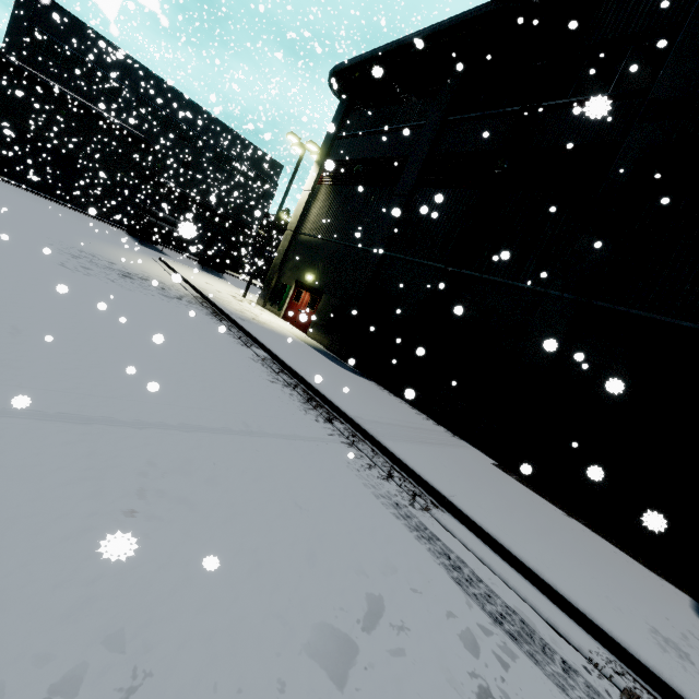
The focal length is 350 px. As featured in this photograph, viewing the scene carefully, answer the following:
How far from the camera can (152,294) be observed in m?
12.4

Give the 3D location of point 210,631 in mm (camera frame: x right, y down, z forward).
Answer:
(-974, 1975, 2445)

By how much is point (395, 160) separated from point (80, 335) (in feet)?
48.1

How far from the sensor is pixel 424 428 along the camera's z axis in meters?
9.73

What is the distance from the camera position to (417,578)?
3.95 m

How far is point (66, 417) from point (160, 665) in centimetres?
298

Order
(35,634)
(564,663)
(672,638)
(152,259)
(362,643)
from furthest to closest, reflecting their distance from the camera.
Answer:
1. (152,259)
2. (672,638)
3. (564,663)
4. (362,643)
5. (35,634)

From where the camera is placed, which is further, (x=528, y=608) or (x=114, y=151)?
(x=114, y=151)

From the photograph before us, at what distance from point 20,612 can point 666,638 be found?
6.92m

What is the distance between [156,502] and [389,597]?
8.04 feet

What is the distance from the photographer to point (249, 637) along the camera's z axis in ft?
8.30

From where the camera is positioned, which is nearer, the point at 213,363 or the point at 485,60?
the point at 213,363

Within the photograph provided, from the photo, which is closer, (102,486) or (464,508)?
(102,486)

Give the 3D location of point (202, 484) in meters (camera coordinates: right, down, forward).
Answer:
(-1.63, 1.50, 3.88)

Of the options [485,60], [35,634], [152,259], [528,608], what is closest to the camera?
[35,634]

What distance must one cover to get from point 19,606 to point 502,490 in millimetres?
7639

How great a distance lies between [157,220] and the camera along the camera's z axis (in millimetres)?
28938

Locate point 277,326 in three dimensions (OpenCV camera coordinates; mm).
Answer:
(-3384, -1111, 16531)

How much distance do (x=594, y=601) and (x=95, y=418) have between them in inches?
268

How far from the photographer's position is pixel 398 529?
4754 mm

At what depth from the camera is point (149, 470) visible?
373 centimetres

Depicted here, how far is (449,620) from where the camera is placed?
11.6ft

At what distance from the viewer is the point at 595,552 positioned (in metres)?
6.40
